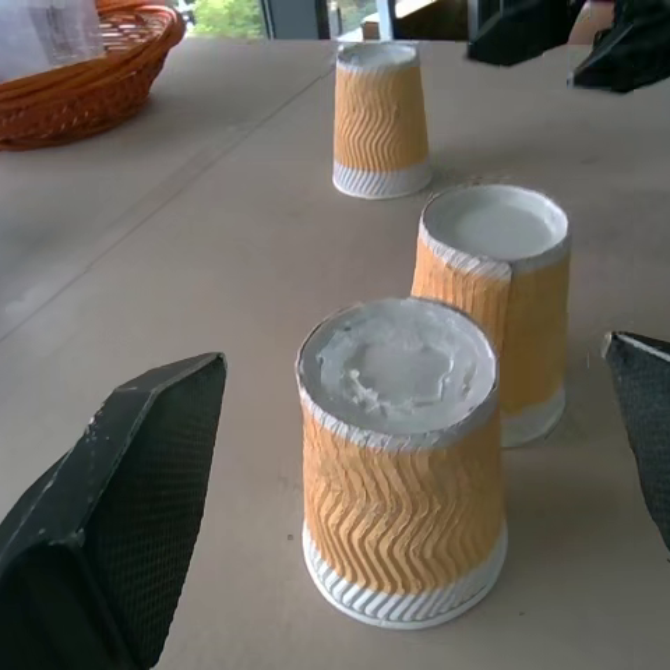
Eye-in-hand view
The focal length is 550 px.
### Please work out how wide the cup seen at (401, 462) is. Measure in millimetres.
57mm.

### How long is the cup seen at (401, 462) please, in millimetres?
103mm.

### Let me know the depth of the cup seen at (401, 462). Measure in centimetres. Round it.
14cm.

